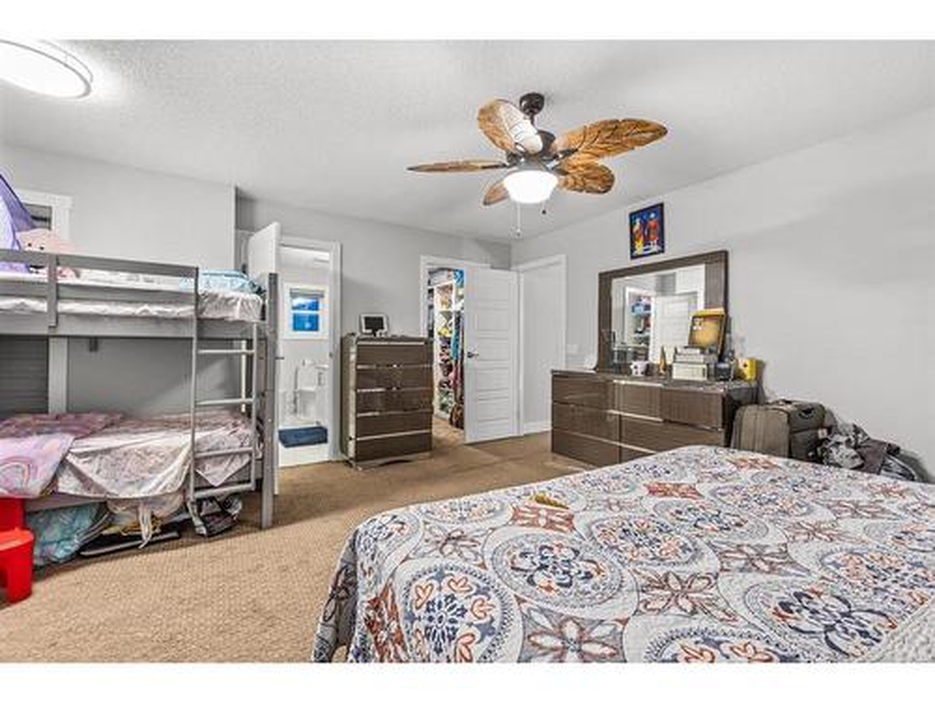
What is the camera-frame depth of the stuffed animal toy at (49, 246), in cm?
244.3
